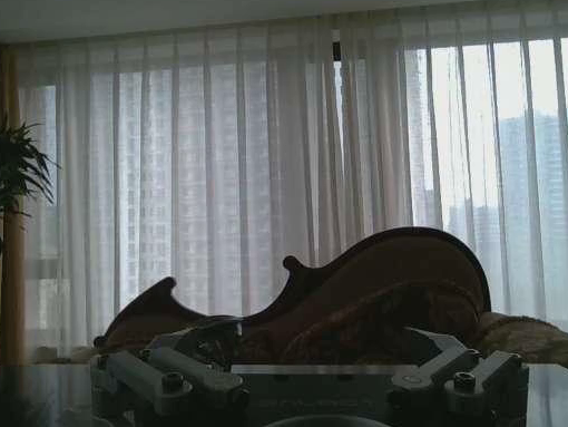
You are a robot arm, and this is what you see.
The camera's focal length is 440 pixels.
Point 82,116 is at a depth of 2.70 m.
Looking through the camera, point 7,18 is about 2.31 m away.
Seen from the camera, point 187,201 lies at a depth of 2.55 m.
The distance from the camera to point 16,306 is 2.52 m.
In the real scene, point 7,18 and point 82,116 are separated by 0.61 m, point to point.
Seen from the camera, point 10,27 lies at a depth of 2.41 m.
